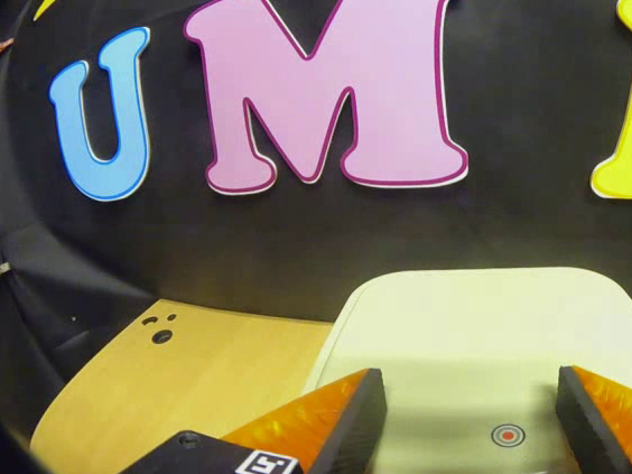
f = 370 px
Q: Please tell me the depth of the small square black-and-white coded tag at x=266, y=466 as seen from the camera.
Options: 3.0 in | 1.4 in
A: 3.0 in
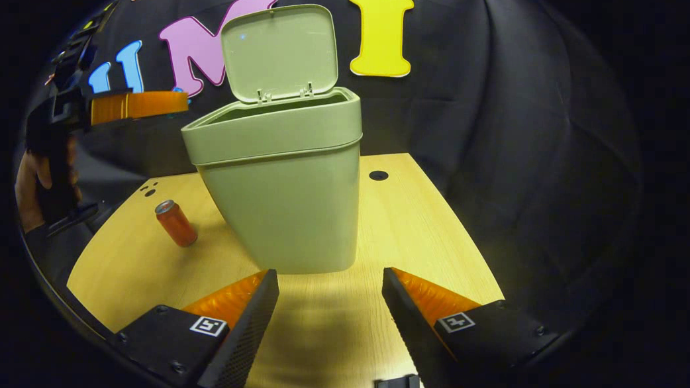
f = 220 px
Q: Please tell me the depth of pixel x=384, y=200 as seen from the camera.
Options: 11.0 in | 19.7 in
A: 19.7 in
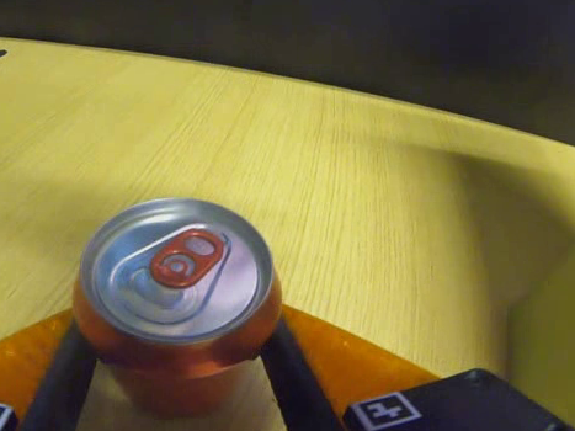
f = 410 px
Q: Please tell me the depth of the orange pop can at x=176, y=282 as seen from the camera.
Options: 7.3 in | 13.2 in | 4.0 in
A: 4.0 in
